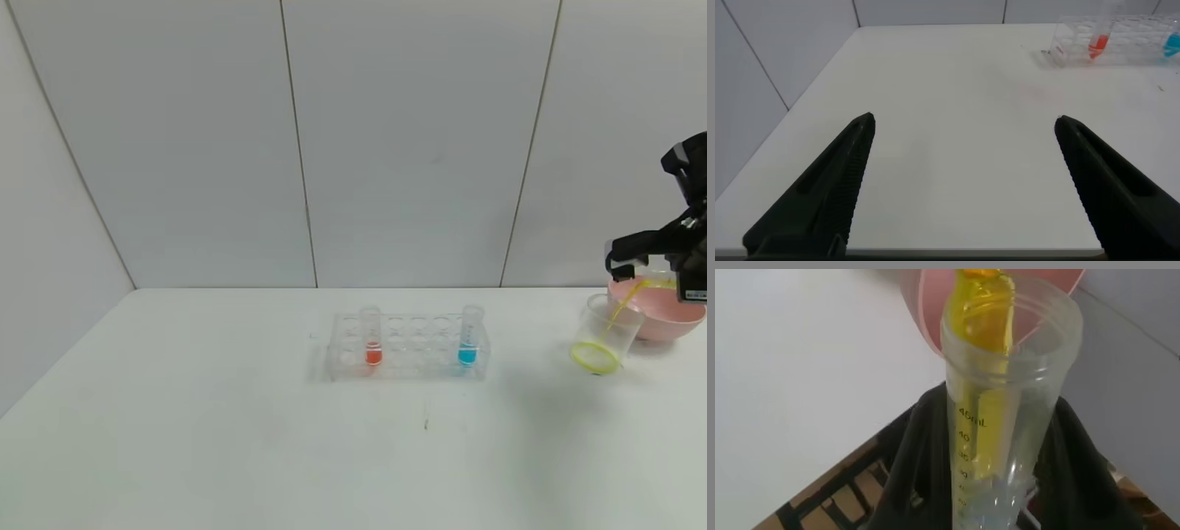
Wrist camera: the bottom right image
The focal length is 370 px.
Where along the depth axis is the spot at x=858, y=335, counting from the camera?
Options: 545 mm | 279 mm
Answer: 279 mm
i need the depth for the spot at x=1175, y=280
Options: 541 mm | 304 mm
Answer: 304 mm
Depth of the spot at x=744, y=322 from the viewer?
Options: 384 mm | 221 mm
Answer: 221 mm
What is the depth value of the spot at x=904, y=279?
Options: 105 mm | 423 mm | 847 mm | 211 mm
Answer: 211 mm
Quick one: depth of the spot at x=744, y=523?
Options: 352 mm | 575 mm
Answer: 352 mm
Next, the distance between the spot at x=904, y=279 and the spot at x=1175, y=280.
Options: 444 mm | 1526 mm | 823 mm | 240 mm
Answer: 240 mm
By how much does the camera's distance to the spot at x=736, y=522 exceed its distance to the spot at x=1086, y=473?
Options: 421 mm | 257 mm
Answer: 257 mm
